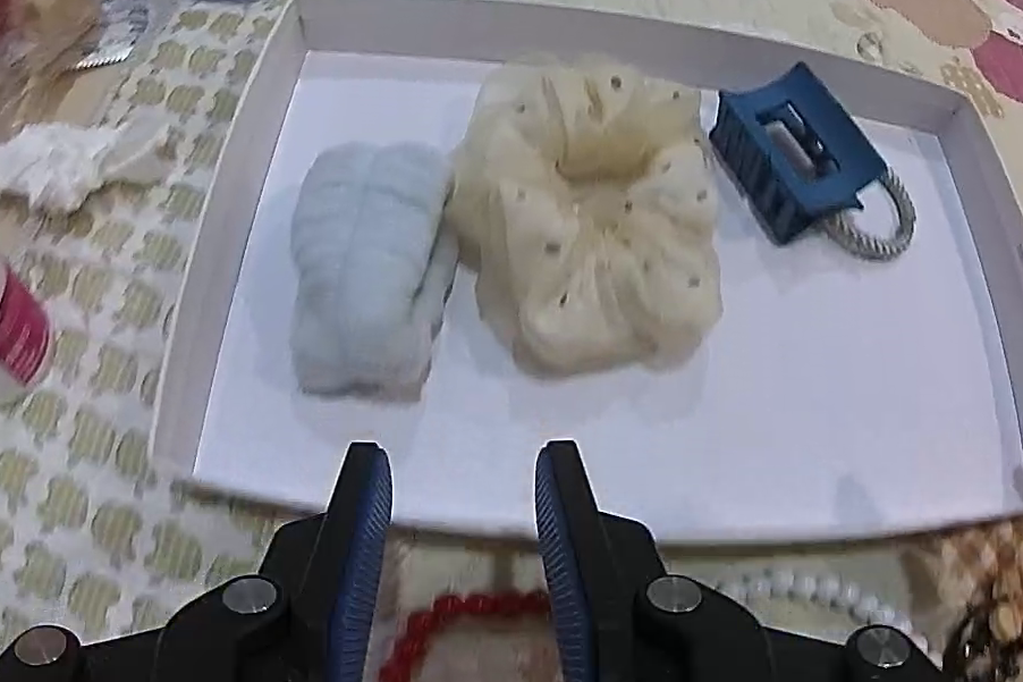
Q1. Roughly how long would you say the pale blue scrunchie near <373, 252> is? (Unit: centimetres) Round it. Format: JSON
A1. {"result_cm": 8}

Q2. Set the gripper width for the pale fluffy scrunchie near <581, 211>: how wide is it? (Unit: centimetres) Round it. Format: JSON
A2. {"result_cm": 9}

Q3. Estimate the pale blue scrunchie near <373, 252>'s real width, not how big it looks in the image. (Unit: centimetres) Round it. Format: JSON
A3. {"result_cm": 5}

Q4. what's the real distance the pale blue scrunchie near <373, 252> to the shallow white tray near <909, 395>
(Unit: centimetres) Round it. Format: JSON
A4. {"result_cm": 21}

